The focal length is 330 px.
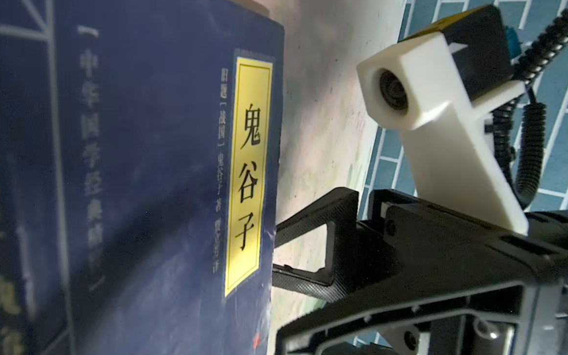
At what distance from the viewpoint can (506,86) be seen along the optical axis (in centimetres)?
14.7

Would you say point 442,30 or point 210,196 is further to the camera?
point 442,30

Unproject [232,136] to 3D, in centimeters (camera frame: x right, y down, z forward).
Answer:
(-1.9, -1.3, 11.2)

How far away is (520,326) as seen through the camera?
11.7cm

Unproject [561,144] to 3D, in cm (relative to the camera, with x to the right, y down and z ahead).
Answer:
(43.8, -5.3, 64.1)

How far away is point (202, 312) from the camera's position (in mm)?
112

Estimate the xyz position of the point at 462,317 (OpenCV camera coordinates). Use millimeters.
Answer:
(56, 43, 124)

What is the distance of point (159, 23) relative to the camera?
73mm

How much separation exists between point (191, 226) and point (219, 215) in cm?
1.6

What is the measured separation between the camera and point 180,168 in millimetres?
88

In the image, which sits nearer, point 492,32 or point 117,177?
point 117,177

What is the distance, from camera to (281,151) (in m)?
0.207

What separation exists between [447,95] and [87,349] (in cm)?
13.3

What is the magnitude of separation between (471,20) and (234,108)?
95 millimetres

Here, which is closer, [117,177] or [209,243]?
[117,177]

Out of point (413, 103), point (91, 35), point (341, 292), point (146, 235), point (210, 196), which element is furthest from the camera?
point (341, 292)

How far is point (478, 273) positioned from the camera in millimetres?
123

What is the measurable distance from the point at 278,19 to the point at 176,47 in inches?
3.57

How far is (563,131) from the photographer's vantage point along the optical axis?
2.085 feet

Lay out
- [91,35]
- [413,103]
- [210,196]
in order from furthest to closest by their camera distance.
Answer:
[413,103] → [210,196] → [91,35]

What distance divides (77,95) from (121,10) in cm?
2.0

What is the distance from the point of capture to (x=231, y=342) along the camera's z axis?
0.453ft
